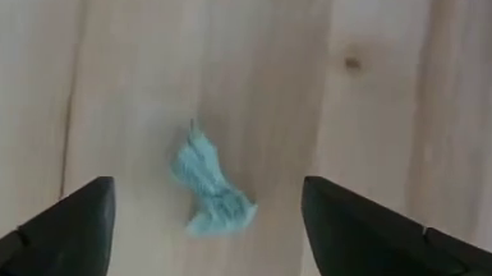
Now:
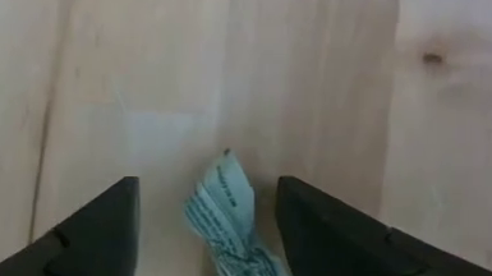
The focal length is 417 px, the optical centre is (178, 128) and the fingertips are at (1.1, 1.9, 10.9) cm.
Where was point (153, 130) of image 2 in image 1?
[148, 116]
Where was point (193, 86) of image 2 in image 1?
[177, 83]
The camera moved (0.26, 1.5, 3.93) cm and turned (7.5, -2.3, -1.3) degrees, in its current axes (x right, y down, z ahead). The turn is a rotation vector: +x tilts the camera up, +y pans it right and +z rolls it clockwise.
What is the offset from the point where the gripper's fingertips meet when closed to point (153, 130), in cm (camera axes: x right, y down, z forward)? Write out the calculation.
In image 1: (148, 116)
Lens distortion: small
Without the rotation = (148, 116) rotated by (-7.5, 2.3, 1.3) degrees = (164, 170)
Parallax in y = 170 − 130 = 40 px
Pixels from centre = 170 − 128 = 42 px
Depth = (focal length × move down − pixels from centre × move ahead) ÷ parallax = (417 × 1.5 − 42 × 3.93) ÷ 40 = (625.5 − 165.06) ÷ 40 = 460.44 ÷ 40 = 11.5 cm
Right of the camera = (x − centre x) × depth ÷ focal length = (153 − 178) × 11.5 ÷ 417 = -0.7 cm
Down from the camera = (y − centre y) × depth ÷ focal length = (130 − 128) × 11.5 ÷ 417 = 0.1 cm
Offset = (right, down, depth) − fingertips = (-0.7, 0.1, 11.5) − (1.1, 1.9, 10.9) = (-1.8, -1.8, 0.6) cm
Is that point where the fingertips would close? maybe
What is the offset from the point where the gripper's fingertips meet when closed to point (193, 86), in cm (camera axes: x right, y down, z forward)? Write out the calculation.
In image 1: (177, 83)
Lens distortion: small
Without the rotation = (177, 83) rotated by (-7.5, 2.3, 1.3) degrees = (194, 138)
Parallax in y = 138 − 86 = 52 px
Pixels from centre = 138 − 128 = 10 px
Depth = (focal length × move down − pixels from centre × move ahead) ÷ parallax = (417 × 1.5 − 10 × 3.93) ÷ 52 = (625.5 − 39.3) ÷ 52 = 586.2 ÷ 52 = 11.3 cm
Right of the camera = (x − centre x) × depth ÷ focal length = (193 − 178) × 11.3 ÷ 417 = 0.4 cm
Down from the camera = (y − centre y) × depth ÷ focal length = (86 − 128) × 11.3 ÷ 417 = -1.1 cm
Offset = (right, down, depth) − fingertips = (0.4, -1.1, 11.3) − (1.1, 1.9, 10.9) = (-0.7, -3.0, 0.4) cm
Is that point where the fingertips would close? no
